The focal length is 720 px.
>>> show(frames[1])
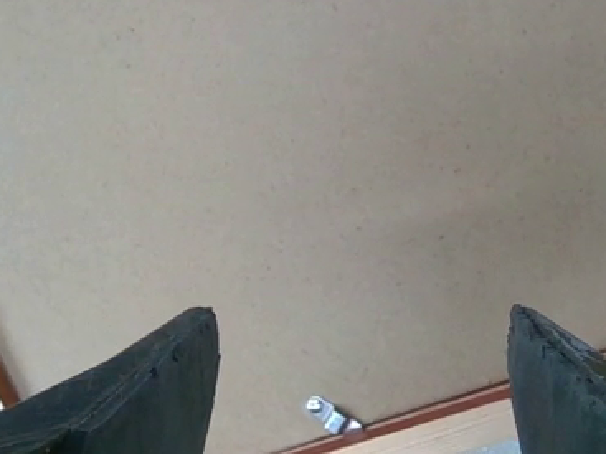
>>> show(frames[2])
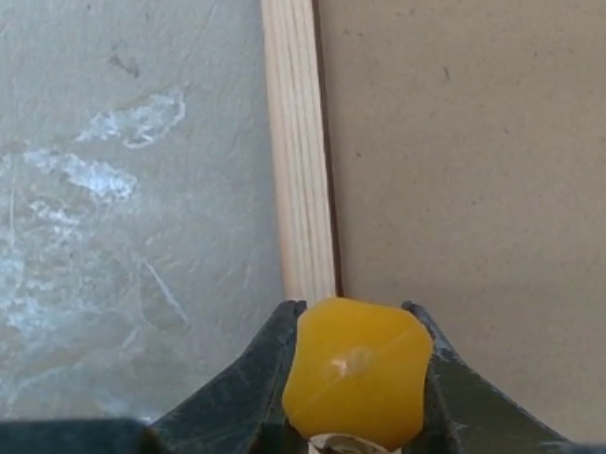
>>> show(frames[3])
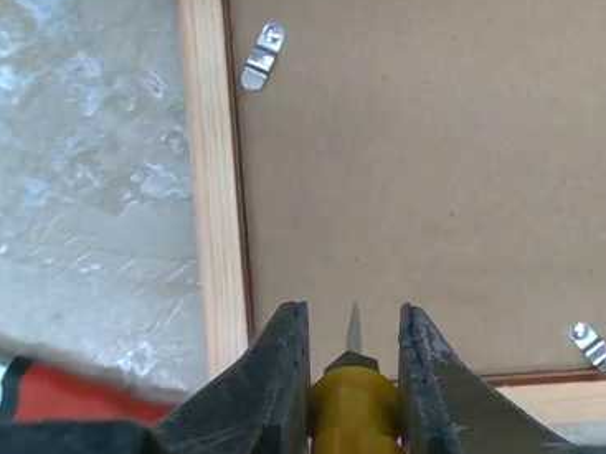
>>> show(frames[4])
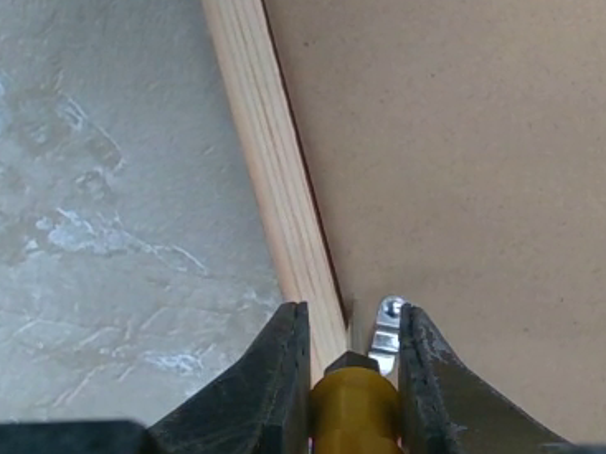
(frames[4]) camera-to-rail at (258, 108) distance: 7 inches
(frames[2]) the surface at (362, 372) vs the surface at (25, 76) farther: the surface at (25, 76)
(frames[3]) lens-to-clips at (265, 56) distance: 9 inches
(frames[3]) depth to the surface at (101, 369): 10 inches
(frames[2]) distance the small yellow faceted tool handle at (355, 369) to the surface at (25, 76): 6 inches
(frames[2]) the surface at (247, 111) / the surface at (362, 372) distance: 5 inches
